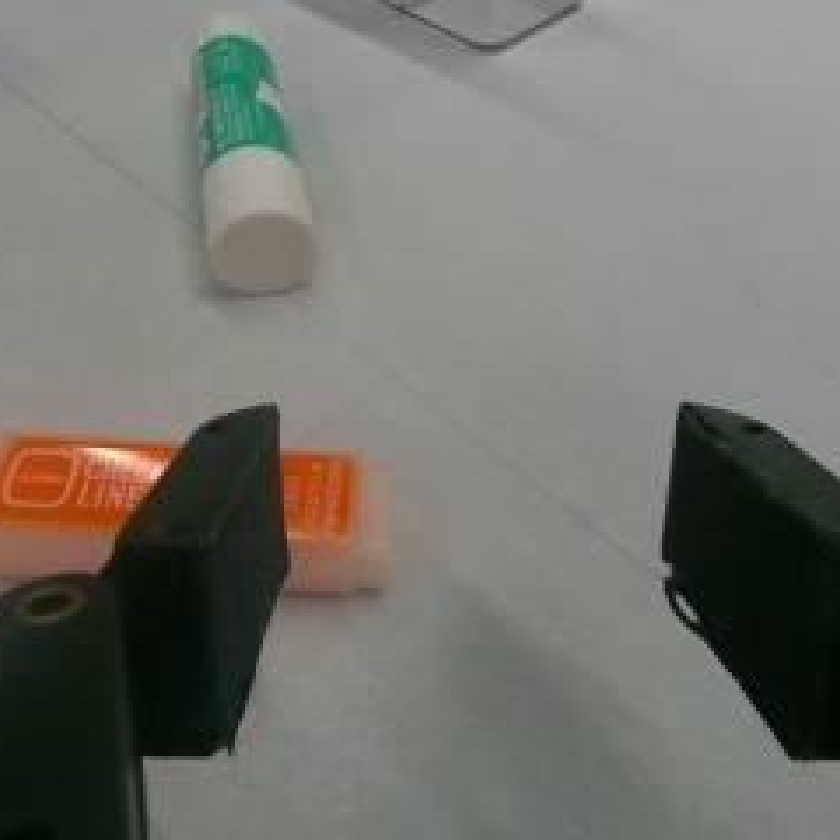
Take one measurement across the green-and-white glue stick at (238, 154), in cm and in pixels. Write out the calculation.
Physical size ≈ 2.2 cm
Opposite edges: (201, 157), (291, 150)
Size in pixels = √((291 − 201)² + (157 − 150)²) = 90 px
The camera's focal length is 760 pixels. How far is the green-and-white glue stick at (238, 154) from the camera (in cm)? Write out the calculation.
Depth = focal length × physical size ÷ size in pixels = 760 × 2.2 ÷ 90 = 18.6 cm
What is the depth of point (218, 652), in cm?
7.1
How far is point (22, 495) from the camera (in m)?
0.134
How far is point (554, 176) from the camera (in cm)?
22.1
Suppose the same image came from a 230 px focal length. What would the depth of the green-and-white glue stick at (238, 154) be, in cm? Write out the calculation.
Depth = focal length × physical size ÷ size in pixels = 230 × 2.2 ÷ 90 = 5.6 cm
